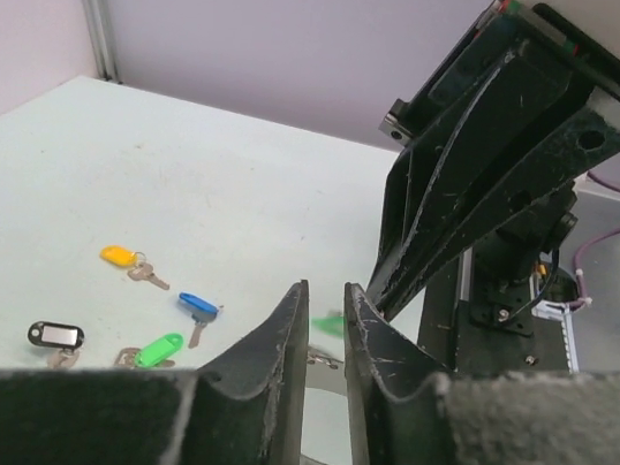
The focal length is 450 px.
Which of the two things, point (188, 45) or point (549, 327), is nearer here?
point (549, 327)

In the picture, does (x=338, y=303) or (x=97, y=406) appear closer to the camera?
(x=97, y=406)

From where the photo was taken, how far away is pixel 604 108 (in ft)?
0.47

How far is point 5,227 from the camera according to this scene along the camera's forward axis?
544 mm

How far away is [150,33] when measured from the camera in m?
0.85

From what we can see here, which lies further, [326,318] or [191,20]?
[191,20]

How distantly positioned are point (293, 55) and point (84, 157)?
379mm

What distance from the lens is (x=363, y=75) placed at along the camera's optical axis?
77.0 cm

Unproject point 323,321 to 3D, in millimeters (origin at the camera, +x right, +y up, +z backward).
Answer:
(14, -96, -481)

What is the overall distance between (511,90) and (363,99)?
67.4 cm

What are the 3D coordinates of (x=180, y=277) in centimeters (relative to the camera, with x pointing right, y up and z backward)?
(-14.5, -5.1, -51.0)

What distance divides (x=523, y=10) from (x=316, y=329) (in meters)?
0.38

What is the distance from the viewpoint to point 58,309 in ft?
1.52

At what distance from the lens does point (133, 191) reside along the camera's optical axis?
61.6cm

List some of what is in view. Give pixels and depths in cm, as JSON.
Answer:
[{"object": "keys", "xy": [198, 302], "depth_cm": 47.1}]

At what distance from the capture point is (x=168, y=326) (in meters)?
0.46

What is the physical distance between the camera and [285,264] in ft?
1.77

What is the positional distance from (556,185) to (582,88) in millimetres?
35
